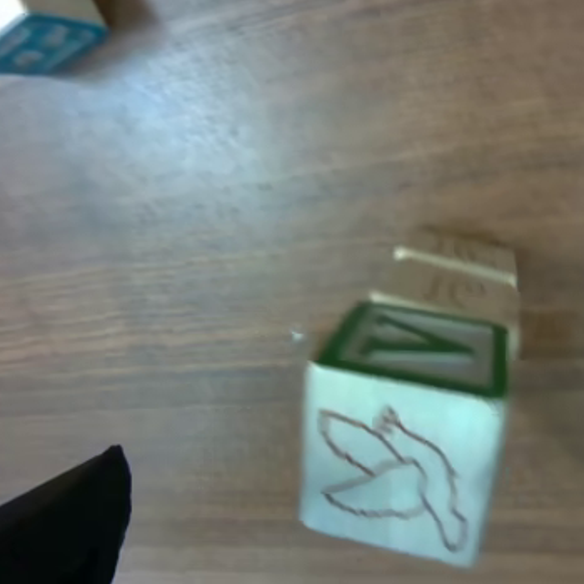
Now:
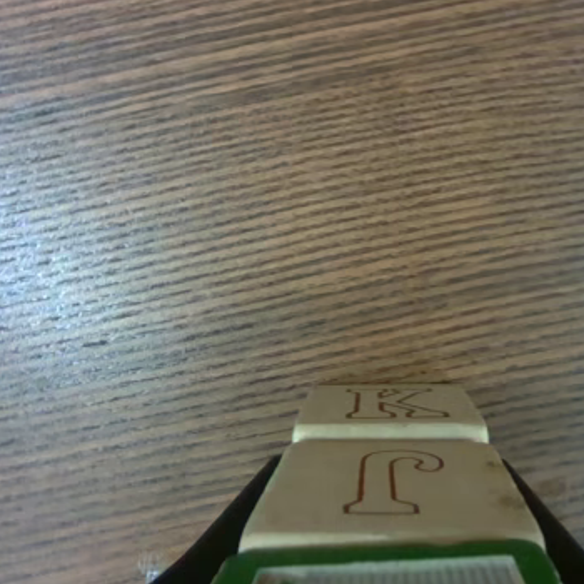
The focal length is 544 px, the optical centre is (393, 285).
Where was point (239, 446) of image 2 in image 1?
[350, 264]
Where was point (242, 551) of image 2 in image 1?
on the gripper
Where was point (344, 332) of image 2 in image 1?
[426, 192]
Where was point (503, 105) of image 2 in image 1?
[560, 21]
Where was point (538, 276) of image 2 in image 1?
[573, 159]
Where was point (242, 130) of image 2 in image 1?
[363, 41]
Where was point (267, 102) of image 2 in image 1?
[381, 19]
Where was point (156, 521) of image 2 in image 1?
[300, 305]
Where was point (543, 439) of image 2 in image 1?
[563, 281]
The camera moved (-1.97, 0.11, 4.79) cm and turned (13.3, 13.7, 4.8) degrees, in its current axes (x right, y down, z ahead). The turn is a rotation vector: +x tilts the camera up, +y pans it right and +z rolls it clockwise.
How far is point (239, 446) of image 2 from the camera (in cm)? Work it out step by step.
Same point in image 1: (350, 264)
Lens distortion: small
Corrected for the turn = (350, 264) rotated by (-13.3, -13.7, -4.8) degrees = (215, 404)
Parallax in y = 404 − 446 = -42 px
Pixels from centre = 404 − 285 = 119 px
Depth = (focal length × move down − pixels from centre × move ahead) ÷ parallax = (544 × 0.11 − 119 × 4.79) ÷ (-42) = (59.84 − 570.01) ÷ (-42) = -510.17 ÷ (-42) = 12.1 cm
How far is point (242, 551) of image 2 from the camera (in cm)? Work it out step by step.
Same point in image 1: it moves with the camera, so can't triangulate
Depth by eye ≈ 5.8 cm
